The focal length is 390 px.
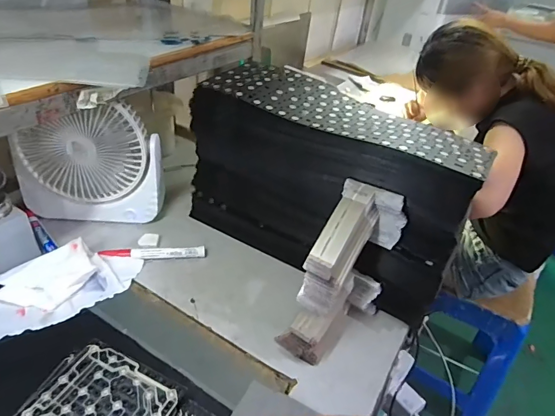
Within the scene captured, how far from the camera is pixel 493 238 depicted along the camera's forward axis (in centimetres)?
104.4

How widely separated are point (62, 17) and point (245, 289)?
20.56 inches

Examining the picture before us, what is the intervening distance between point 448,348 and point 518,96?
1179 mm

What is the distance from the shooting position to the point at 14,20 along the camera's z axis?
22.32 inches

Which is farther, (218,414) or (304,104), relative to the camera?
(304,104)

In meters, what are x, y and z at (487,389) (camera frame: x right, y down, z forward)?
(0.647, 0.560, 1.207)

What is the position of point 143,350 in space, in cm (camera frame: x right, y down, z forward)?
(-14.7, 15.6, 42.9)

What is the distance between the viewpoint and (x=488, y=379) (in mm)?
1202

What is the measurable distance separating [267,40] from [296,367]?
3.624 ft

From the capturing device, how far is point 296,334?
1.380 feet

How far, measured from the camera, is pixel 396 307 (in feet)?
1.609

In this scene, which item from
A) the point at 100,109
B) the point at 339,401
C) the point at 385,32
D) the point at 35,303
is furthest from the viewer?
the point at 385,32

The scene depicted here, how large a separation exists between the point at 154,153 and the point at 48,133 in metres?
0.134

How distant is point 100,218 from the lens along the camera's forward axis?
0.593 m

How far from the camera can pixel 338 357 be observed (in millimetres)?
455

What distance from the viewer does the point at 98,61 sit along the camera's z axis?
425mm

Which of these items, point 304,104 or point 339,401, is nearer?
point 339,401

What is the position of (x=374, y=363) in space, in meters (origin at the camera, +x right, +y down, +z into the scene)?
(0.113, 0.182, 0.457)

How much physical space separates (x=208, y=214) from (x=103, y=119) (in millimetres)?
206

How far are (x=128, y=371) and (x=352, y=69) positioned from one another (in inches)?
53.59

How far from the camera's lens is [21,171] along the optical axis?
544 millimetres

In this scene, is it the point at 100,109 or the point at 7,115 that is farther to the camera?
the point at 100,109

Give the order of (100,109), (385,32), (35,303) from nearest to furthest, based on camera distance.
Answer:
(35,303) < (100,109) < (385,32)
